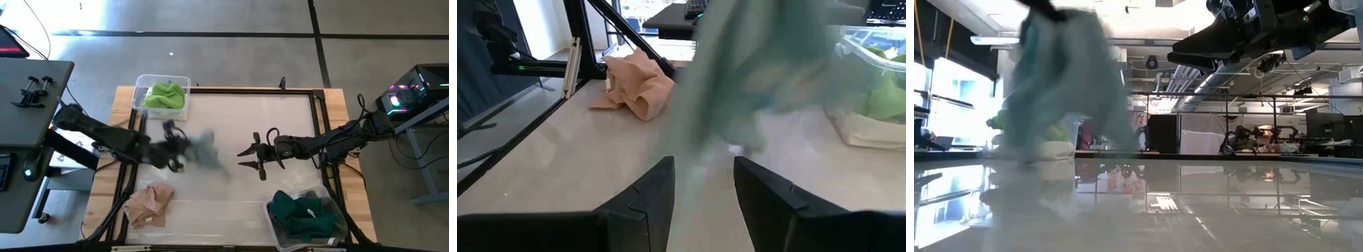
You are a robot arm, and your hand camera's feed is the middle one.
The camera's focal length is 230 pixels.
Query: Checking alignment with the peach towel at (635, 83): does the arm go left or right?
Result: left
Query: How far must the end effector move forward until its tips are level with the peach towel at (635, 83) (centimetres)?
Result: 35.8 cm
